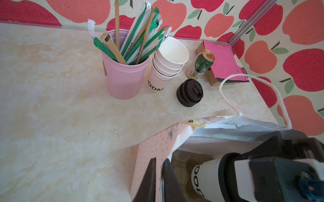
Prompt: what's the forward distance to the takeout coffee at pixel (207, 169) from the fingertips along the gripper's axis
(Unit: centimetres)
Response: 7.6 cm

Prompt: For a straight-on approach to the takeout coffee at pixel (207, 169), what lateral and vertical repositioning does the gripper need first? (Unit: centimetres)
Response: 9.4 cm right, then 12.6 cm down

